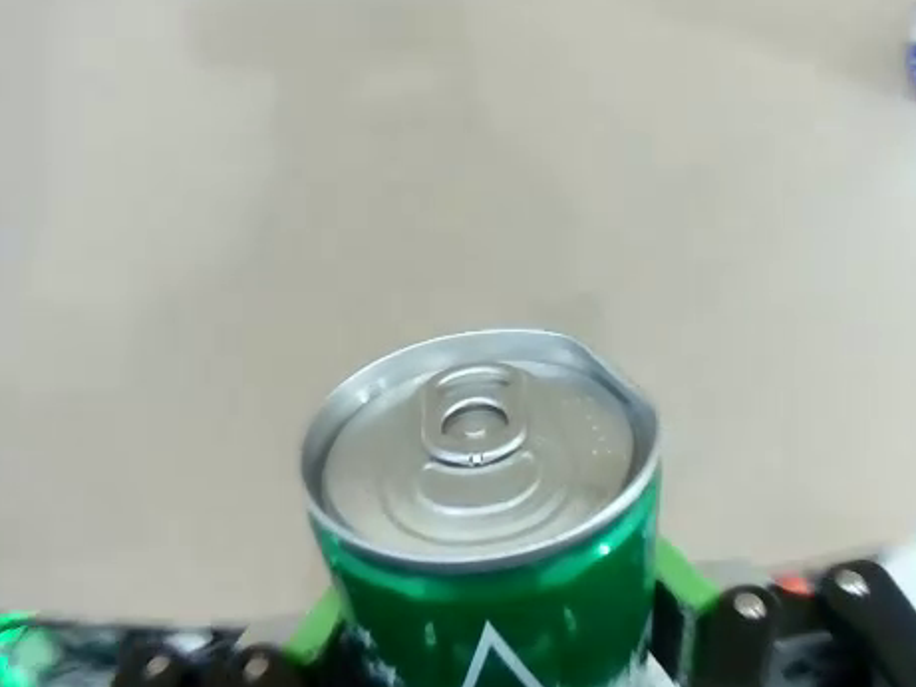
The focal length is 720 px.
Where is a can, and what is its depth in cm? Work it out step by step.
Location: (479, 467)
Edges: (336, 583), (655, 539)
Size in pixels = √((655 − 336)² + (583 − 539)²) = 322 px
True size ≈ 5.0 cm
Depth = focal length × true size / size in pixels = 720 × 5.0 / 322 = 11.2 cm
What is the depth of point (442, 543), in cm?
9.8
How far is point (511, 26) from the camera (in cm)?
20.9
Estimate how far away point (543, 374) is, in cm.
12.4
